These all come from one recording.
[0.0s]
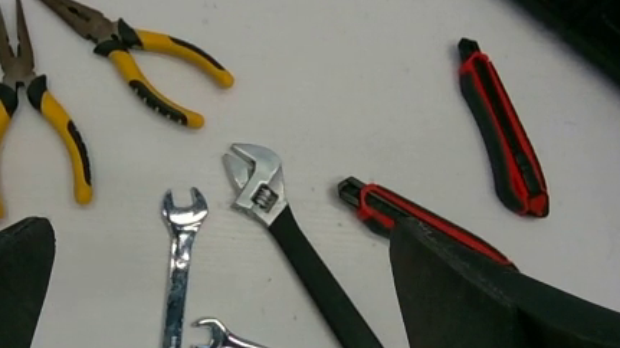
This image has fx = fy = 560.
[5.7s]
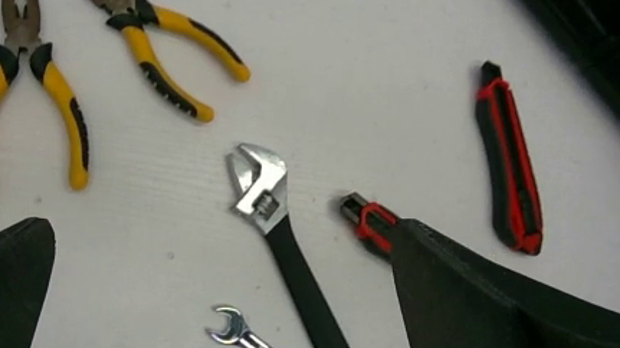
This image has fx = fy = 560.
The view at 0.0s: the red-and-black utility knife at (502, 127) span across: 33mm
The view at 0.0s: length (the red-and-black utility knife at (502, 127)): 155mm
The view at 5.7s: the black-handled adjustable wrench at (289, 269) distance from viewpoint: 388mm
